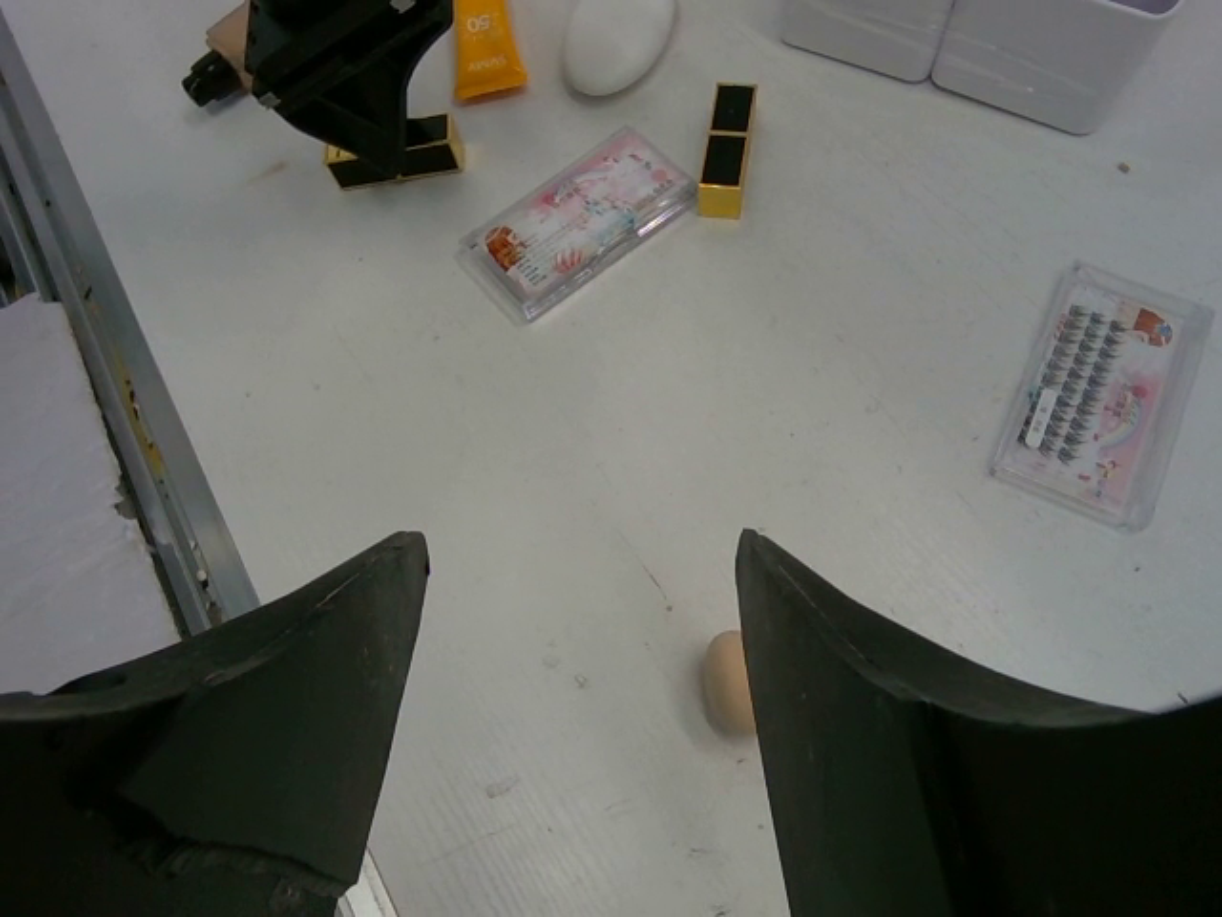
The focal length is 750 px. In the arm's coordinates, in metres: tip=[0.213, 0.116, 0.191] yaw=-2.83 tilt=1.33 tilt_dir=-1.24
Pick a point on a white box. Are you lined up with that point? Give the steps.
White box: pixel (1051, 62)
Going straight down, the gripper lands at: (633, 691)
Gap right in the image ≈ 0.214 m
Gap up in the image ≈ 0.293 m
Image right, in the arm's axes = (cos(yaw), sin(yaw)) = (cos(-2.83), sin(-2.83)) = (-0.952, -0.307)
Image up, in the arm's axes = (-sin(yaw), cos(yaw)) = (0.307, -0.952)
Move = gap right × image right + gap up × image up = 0.214 × (-0.952, -0.307) + 0.293 × (0.307, -0.952) = (-0.114, -0.345) m
Target = tip + move = (0.213, 0.116) + (-0.114, -0.345) = (0.099, -0.229) m
Length of the move = √((-0.114)² + (-0.345)²) = 0.363 m
Lined up (within 0.02 m)? 0.363 ≥ 0.02, so no
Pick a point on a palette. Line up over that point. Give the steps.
Palette: pixel (1096, 411)
Going straight down, the gripper lands at: (633, 691)
Gap right in the image ≈ 0.211 m
Gap up in the image ≈ 0.118 m
Image right, in the arm's axes = (cos(yaw), sin(yaw)) = (cos(-2.83), sin(-2.83)) = (-0.952, -0.307)
Image up, in the arm's axes = (-sin(yaw), cos(yaw)) = (0.307, -0.952)
Move = gap right × image right + gap up × image up = 0.211 × (-0.952, -0.307) + 0.118 × (0.307, -0.952) = (-0.165, -0.177) m
Target = tip + move = (0.213, 0.116) + (-0.165, -0.177) = (0.048, -0.061) m
Length of the move = √((-0.165)² + (-0.177)²) = 0.242 m
Lined up before the move (within 0.02 m)? 0.242 ≥ 0.02, so no
